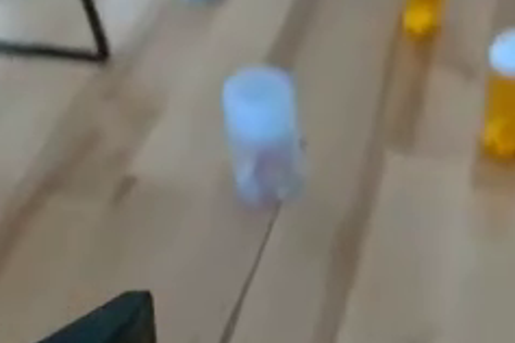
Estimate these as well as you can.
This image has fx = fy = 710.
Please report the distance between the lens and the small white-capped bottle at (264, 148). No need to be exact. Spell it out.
Three hundred twenty-one millimetres

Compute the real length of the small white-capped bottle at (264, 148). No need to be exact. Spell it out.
Sixty-five millimetres

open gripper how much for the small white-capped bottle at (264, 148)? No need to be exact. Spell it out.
Thirty-two millimetres

